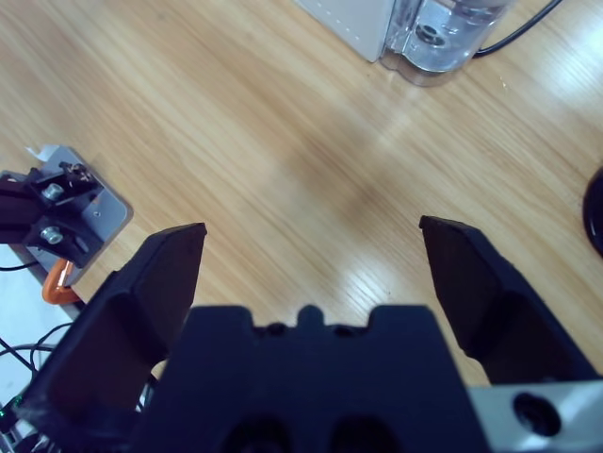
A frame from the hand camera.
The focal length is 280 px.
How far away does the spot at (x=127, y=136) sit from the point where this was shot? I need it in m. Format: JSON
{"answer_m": 0.292}
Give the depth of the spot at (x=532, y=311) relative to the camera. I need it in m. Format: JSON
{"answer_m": 0.066}
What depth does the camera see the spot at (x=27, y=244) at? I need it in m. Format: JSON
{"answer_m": 0.250}
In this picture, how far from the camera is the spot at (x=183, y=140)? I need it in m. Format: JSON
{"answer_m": 0.287}
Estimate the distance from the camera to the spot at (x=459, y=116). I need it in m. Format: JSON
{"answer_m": 0.265}
